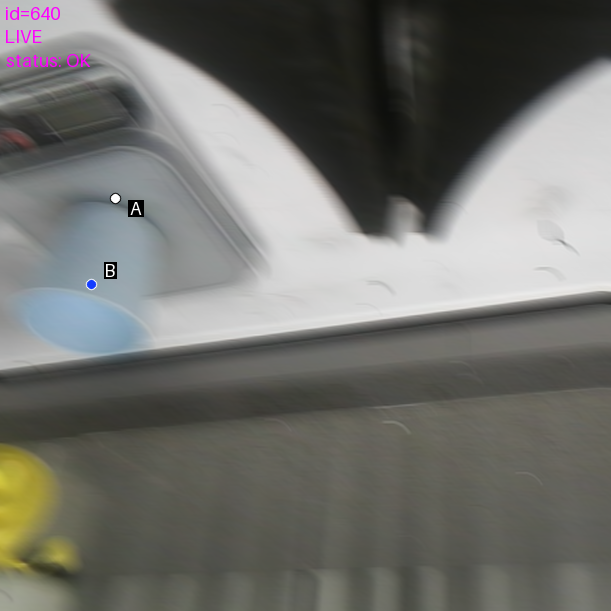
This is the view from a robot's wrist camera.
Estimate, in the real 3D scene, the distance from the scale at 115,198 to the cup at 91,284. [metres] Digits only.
0.075
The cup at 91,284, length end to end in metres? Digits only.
0.101
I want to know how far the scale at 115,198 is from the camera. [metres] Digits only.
0.417
